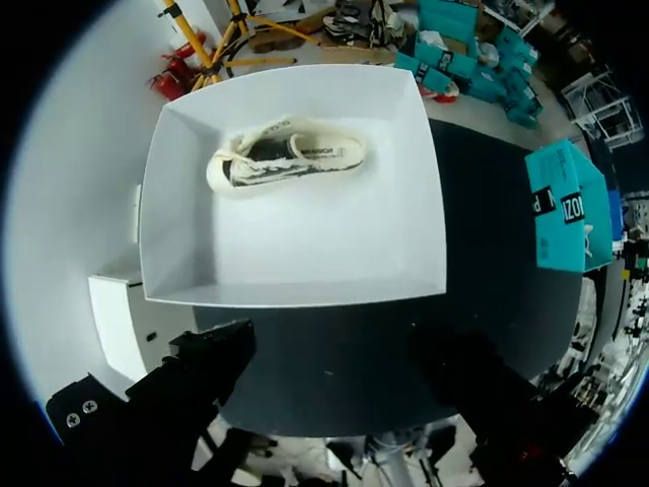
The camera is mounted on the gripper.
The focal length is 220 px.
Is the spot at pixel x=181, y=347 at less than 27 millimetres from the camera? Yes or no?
no
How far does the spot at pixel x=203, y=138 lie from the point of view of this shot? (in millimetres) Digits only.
311
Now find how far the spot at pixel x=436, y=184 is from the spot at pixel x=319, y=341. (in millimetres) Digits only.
301
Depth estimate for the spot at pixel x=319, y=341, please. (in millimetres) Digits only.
347
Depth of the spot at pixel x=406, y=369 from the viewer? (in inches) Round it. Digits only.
14
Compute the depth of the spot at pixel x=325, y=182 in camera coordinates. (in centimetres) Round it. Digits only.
34
